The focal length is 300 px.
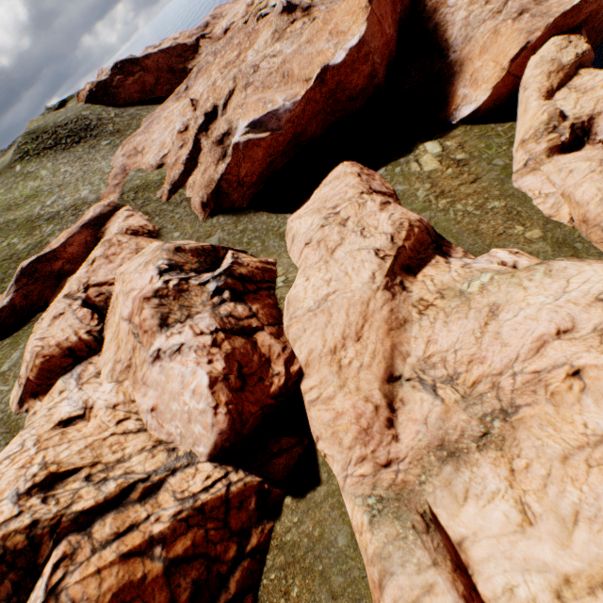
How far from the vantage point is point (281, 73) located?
109ft

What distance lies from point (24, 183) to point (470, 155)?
6001 cm

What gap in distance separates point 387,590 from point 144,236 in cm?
3187

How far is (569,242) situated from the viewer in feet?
63.0

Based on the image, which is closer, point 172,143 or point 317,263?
point 317,263

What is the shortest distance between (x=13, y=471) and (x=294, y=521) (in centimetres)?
1277

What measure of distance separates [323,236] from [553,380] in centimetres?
1477

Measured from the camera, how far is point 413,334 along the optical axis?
16750 mm

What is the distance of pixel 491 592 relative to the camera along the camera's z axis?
1036 centimetres

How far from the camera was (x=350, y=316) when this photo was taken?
17.4 metres

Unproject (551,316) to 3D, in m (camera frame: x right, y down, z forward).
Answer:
(9.65, 0.56, 11.63)

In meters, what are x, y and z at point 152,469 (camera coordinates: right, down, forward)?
(-7.16, 8.07, 14.46)

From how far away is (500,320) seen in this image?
43.9 feet

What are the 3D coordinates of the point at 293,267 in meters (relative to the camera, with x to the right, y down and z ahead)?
(-0.62, -2.65, 23.25)

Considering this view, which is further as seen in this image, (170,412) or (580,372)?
(170,412)

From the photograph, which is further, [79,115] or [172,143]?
[79,115]

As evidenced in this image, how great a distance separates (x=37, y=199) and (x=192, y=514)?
48.0 metres

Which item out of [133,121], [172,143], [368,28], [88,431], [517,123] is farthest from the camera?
[133,121]

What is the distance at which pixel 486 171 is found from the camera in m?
24.9

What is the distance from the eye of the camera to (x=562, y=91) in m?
23.2

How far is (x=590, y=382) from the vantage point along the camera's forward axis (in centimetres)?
1060

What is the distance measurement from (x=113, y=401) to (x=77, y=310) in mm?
9518

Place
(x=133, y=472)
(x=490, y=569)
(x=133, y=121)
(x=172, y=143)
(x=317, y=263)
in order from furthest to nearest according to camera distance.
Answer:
(x=133, y=121) > (x=172, y=143) > (x=317, y=263) > (x=133, y=472) > (x=490, y=569)
